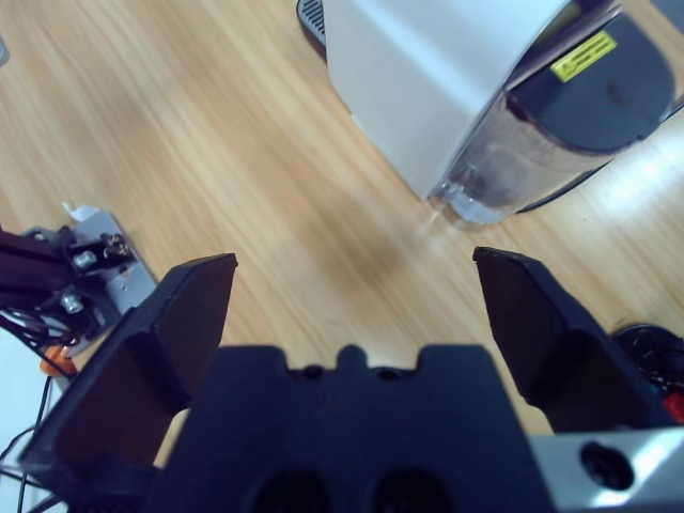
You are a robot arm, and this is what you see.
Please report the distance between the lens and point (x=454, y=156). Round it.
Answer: 25 centimetres
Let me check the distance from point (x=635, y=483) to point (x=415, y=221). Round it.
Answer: 31 centimetres
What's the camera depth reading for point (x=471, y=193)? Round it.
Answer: 28 centimetres
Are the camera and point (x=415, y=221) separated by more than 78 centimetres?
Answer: Nope
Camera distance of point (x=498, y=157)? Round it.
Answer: 22 centimetres
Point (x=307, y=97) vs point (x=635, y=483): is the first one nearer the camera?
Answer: Nope
